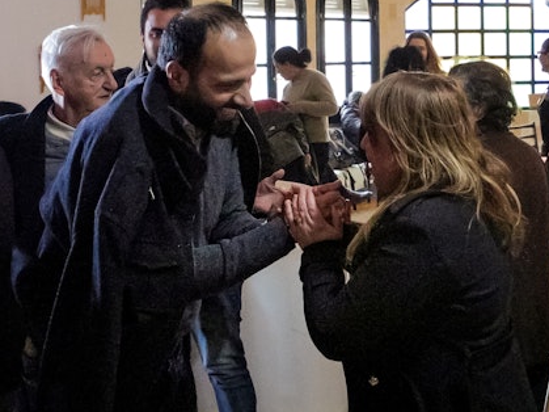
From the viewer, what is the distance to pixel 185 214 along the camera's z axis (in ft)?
6.77

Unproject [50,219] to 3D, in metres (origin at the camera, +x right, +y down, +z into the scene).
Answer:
(-0.46, 0.03, 2.11)

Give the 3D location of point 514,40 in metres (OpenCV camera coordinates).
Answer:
(3.61, -2.50, 14.96)

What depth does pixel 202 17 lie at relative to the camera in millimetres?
1958

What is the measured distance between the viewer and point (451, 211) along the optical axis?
6.01 feet

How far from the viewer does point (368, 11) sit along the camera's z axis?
1375 centimetres

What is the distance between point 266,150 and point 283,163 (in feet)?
2.82

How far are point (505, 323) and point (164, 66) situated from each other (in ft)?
2.76

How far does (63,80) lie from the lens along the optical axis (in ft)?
9.23

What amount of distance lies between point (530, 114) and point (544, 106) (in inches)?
240

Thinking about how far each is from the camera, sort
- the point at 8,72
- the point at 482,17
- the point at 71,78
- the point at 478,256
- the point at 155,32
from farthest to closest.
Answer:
the point at 482,17 → the point at 8,72 → the point at 155,32 → the point at 71,78 → the point at 478,256

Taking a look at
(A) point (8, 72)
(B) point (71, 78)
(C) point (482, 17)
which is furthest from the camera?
(C) point (482, 17)

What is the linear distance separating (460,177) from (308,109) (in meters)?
5.40

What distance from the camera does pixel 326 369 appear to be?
12.9ft

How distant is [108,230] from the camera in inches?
73.8

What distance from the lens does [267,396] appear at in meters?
3.94

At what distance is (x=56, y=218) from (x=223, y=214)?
41 cm

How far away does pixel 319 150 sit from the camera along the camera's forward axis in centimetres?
793

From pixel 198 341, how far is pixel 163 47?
59.8 inches

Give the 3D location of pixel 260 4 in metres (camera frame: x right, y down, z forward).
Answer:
(-0.17, -2.44, 12.22)

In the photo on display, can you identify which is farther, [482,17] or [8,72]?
[482,17]

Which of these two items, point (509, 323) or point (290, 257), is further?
point (290, 257)
